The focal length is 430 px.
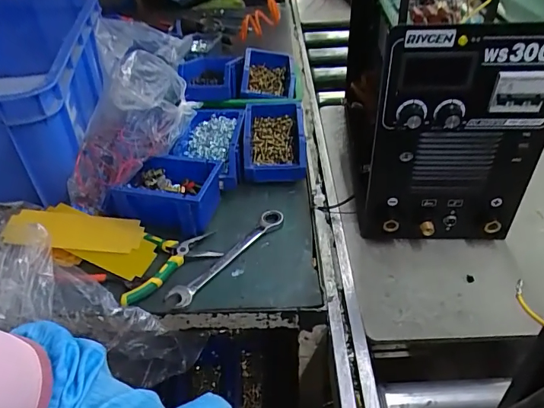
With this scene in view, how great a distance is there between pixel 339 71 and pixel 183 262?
0.812 meters

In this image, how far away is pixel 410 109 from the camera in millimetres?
503

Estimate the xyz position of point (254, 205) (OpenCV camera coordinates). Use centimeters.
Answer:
(-2.8, 0.2, 68.2)

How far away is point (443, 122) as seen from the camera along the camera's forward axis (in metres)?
0.502

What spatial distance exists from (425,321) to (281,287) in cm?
18.0

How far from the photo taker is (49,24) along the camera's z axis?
39.56 inches

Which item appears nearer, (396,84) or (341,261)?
(396,84)

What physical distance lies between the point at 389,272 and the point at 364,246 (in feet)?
0.215

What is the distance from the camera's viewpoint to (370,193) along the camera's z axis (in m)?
0.593

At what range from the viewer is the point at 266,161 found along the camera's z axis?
2.386 ft

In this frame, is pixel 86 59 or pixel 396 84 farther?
pixel 86 59

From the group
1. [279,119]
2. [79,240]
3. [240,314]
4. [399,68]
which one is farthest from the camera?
[279,119]

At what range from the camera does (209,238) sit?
61.4cm

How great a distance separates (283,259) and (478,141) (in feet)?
0.946

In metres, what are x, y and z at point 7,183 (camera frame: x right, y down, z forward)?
(-0.382, -0.030, 0.625)

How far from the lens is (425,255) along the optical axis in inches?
23.92

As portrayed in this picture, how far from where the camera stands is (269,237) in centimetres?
61.9

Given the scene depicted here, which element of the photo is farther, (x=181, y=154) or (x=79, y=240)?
(x=181, y=154)

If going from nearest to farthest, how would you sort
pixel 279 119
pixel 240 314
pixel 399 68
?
pixel 399 68
pixel 240 314
pixel 279 119

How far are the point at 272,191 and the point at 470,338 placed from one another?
0.359m

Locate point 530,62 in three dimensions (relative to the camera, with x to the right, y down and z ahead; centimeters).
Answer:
(27.5, -15.1, 45.8)

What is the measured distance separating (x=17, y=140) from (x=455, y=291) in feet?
2.024

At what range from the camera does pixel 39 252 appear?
0.546 meters
